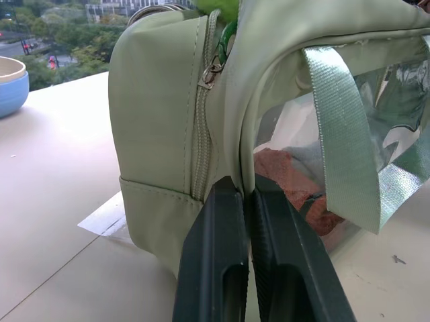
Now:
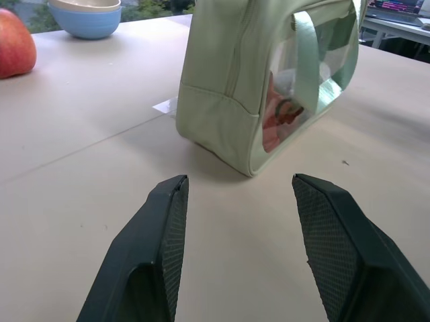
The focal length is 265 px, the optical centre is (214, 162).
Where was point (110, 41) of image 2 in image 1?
[18, 118]
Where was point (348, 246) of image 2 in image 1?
on the gripper
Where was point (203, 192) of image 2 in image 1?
out of view
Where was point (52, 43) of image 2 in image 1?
out of view
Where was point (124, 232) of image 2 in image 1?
on the gripper
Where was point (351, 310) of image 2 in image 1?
on the gripper
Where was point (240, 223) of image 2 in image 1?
out of view
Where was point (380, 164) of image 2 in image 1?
out of view
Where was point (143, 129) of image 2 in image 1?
[67, 284]
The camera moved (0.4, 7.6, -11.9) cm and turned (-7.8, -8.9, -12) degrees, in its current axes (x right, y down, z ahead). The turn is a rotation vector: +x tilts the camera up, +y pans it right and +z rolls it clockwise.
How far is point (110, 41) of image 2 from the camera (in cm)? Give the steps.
Same point in image 1: (18, 118)
Lens distortion: too large to triangulate
Estimated depth ≈ 54.1 cm
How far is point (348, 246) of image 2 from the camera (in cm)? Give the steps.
Same point in image 1: it moves with the camera, so can't triangulate
Estimated depth ≈ 6.3 cm
